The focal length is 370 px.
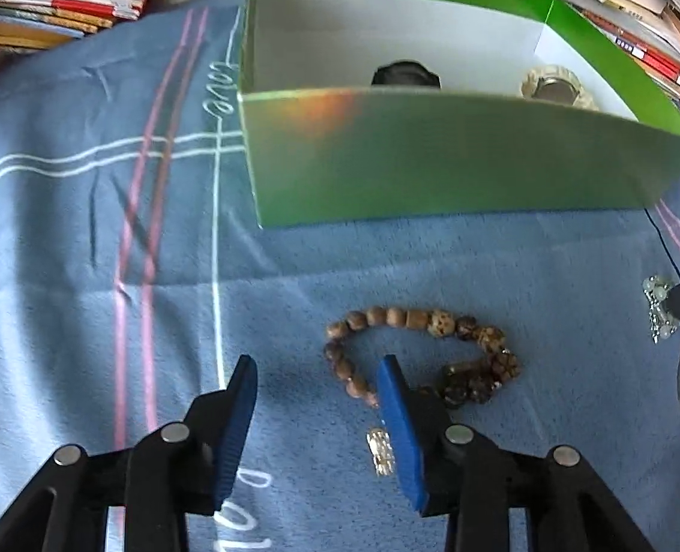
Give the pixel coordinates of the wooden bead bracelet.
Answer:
(420,351)

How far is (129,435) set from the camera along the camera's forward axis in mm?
118

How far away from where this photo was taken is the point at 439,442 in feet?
0.253

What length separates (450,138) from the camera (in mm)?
128

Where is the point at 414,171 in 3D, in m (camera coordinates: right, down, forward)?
(0.030, -0.042, 0.143)

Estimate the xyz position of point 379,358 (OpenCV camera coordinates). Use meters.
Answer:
(0.016, 0.032, 0.143)

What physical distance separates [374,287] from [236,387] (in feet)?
0.255

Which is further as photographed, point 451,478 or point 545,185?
point 545,185

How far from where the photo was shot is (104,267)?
0.150m

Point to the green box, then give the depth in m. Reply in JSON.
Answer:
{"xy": [435, 153], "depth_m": 0.135}

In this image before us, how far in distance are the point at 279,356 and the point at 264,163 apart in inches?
2.88

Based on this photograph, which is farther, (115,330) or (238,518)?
(115,330)

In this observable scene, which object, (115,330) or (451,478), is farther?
(115,330)

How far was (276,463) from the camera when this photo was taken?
0.395 feet

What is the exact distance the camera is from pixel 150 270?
152mm

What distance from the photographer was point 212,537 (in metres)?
0.104

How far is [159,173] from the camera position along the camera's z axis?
0.179 meters

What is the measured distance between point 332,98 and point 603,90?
26.7cm

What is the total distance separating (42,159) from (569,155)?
0.311 m
